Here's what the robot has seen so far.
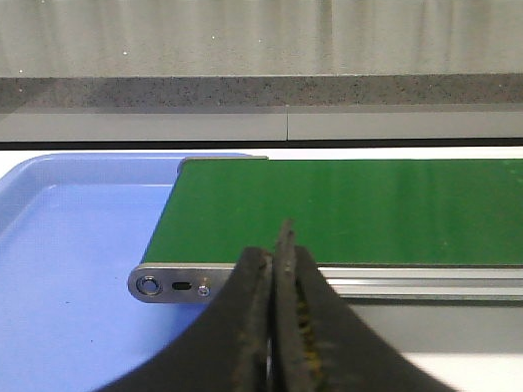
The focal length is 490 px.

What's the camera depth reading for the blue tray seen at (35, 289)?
The depth is 39.3 centimetres.
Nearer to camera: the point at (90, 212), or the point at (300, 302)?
The closer one is the point at (300, 302).
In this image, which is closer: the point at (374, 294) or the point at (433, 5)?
It's the point at (374, 294).
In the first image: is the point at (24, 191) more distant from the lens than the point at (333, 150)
No.
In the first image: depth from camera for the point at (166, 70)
Depth: 60.1 centimetres.
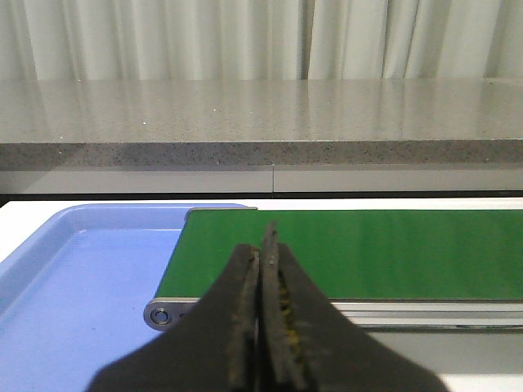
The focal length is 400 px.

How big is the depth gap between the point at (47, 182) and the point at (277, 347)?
Around 55.5 centimetres, I think.
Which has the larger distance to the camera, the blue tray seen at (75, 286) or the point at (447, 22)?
The point at (447, 22) is the more distant one.
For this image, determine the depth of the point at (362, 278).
About 32.8 centimetres from the camera.
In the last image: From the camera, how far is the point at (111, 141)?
59.9 centimetres, roughly.
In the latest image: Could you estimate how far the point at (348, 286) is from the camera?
I'd say 31.7 centimetres.
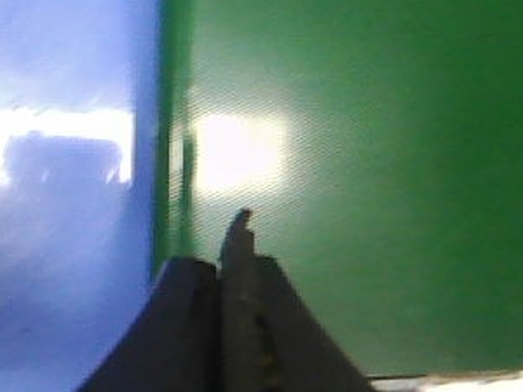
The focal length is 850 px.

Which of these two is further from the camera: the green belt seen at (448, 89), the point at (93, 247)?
The point at (93, 247).
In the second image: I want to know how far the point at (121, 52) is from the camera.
The point at (121, 52) sits about 114.7 centimetres away.
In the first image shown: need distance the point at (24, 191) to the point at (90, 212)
That's roughly 7.7 centimetres.
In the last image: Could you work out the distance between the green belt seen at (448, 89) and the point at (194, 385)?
I get 17.8 centimetres.
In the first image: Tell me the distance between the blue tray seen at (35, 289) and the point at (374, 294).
They're about 26.0 centimetres apart.
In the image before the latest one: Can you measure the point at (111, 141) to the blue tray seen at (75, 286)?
Approximately 24.2 centimetres.
